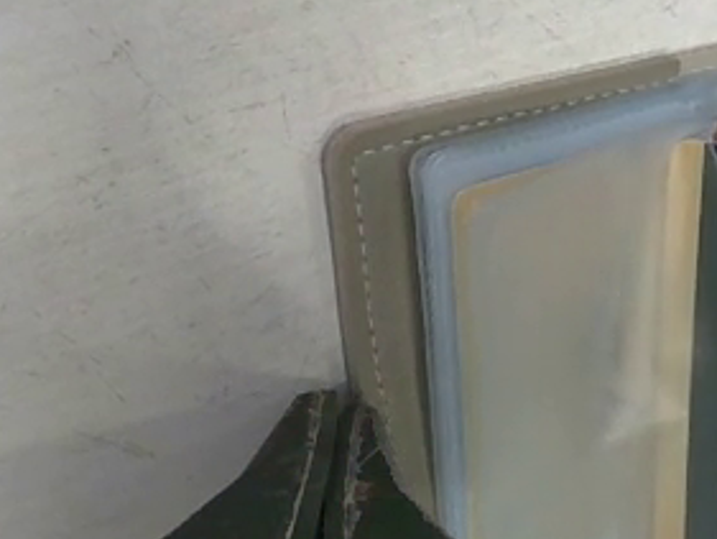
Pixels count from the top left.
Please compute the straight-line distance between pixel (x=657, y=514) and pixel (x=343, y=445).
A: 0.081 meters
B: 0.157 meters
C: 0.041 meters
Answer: A
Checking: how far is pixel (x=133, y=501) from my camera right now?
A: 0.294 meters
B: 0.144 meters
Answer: B
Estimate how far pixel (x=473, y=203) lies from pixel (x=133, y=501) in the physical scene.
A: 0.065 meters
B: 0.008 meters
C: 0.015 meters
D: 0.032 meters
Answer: A
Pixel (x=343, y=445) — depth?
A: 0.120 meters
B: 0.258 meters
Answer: A
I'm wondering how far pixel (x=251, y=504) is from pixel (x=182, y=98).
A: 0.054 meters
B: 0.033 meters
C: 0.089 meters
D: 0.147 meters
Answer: A
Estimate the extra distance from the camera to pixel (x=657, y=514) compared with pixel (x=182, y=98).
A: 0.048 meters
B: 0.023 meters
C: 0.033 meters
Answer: A
